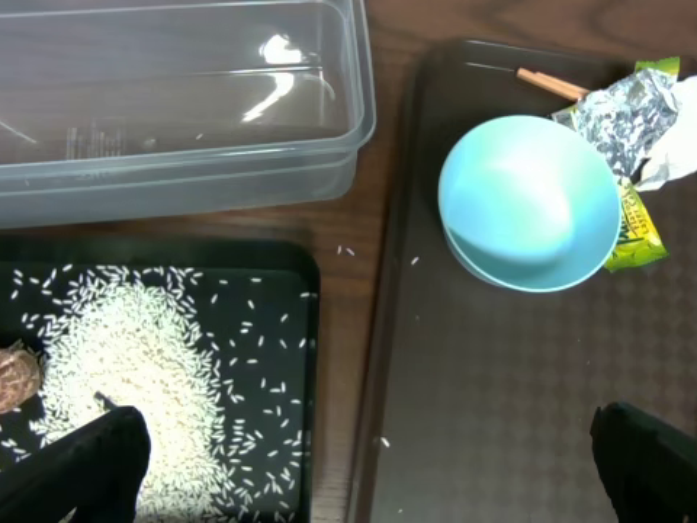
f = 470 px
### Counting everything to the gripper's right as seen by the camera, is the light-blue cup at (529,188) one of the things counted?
Yes.

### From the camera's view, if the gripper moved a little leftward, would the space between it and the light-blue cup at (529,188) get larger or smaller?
Larger.

